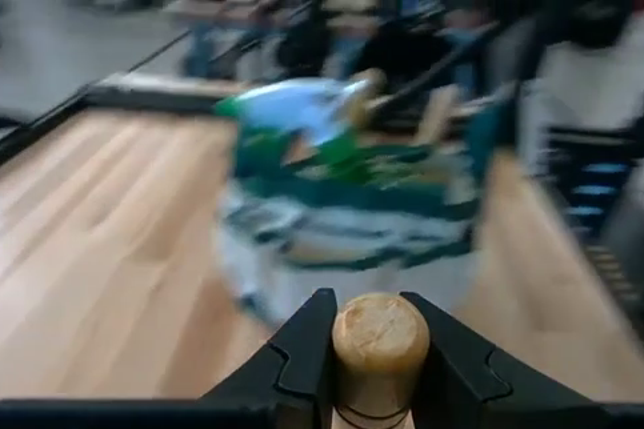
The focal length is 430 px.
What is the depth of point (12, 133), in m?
0.609
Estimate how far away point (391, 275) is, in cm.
33.8
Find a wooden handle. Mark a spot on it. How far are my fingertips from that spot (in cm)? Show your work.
Where the fingertips would meet: at (365, 317), depth ~ 11.0 cm
Wooden handle: at (380, 332), depth ~ 8.2 cm
Ahead = object depth - fingertip depth = 8.2 - 11.0 = -2.8 cm
Right of the fingertips ~ 0.0 cm
Down from the fingertips ~ -0.2 cm
Total distance = sqrt(ahead**2 + right**2 + down**2) = sqrt((-2.8)**2 + 0.0**2 + (-0.2)**2) = 2.8 cm
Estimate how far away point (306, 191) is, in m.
0.310
